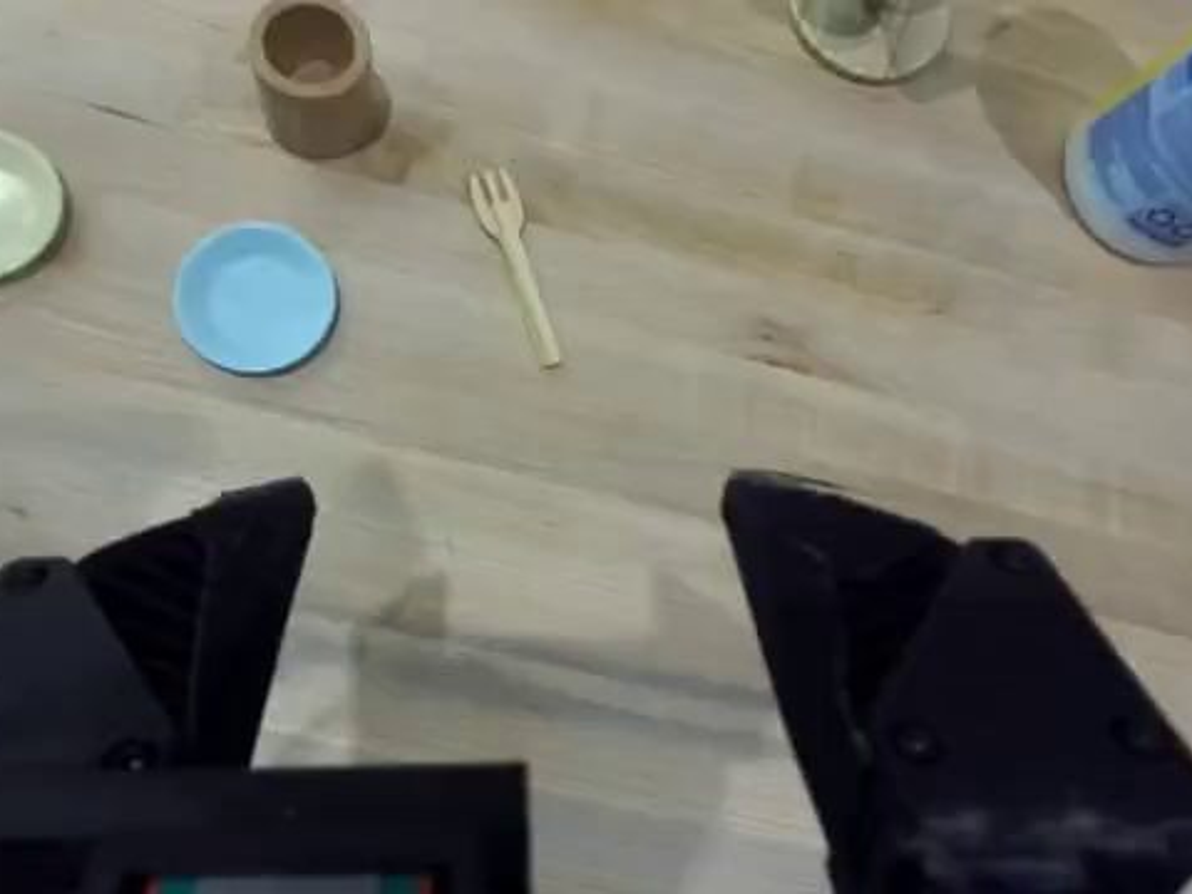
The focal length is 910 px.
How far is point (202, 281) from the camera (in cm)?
45.3
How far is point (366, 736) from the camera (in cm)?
42.4
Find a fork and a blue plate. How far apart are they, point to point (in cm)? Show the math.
Fork: pixel (495, 197), depth ≈ 48.5 cm
Blue plate: pixel (254, 281), depth ≈ 45.8 cm
Offset across the image ≈ 13.1 cm
Depth offset = 48.5 - 45.8 = 2.7 cm
Straight-line distance = √(offset across the image² + depth offset²) = √(13.1² + 2.7²) = 13.4 cm
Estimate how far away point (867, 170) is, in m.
0.526
